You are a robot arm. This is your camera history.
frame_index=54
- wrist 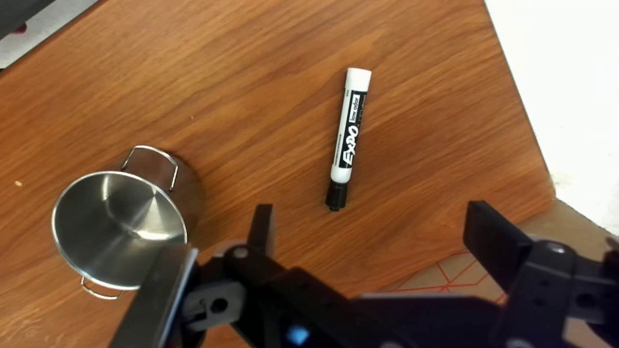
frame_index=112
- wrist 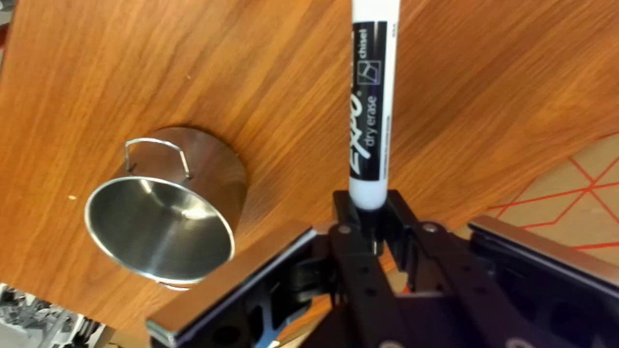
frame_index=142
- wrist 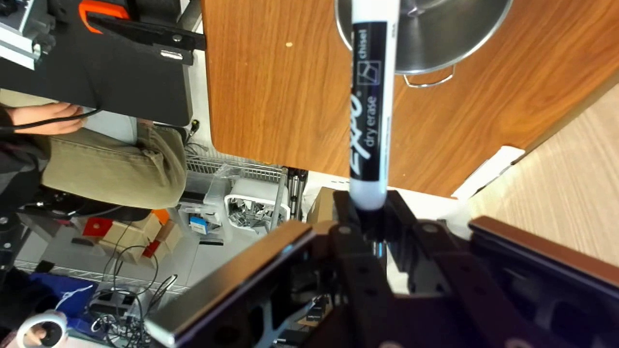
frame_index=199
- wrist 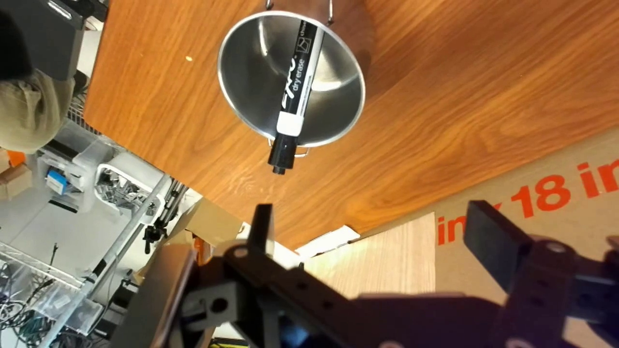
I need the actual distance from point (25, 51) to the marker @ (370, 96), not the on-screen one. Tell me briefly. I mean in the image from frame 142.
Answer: Around 36.2 centimeters, point to point.
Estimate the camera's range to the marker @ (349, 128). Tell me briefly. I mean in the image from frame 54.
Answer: It's 28.6 centimeters away.
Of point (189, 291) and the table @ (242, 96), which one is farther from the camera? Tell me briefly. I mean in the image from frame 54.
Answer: The table @ (242, 96) is farther.
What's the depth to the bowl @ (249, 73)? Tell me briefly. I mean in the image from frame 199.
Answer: Around 26.5 centimeters.
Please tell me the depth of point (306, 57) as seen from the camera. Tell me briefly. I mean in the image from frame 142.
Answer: Around 31.8 centimeters.
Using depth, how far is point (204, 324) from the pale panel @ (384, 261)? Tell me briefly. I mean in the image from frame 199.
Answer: I'd say 29.6 centimeters.
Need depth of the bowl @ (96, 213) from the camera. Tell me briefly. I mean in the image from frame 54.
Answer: It's 30.5 centimeters away.
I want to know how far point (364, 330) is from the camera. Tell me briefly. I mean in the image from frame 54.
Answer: Around 7.4 centimeters.
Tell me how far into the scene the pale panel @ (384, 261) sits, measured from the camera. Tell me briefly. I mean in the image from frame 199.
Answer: Close to 37.3 centimeters.
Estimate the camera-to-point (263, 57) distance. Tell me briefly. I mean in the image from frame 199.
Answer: 28.4 centimeters.
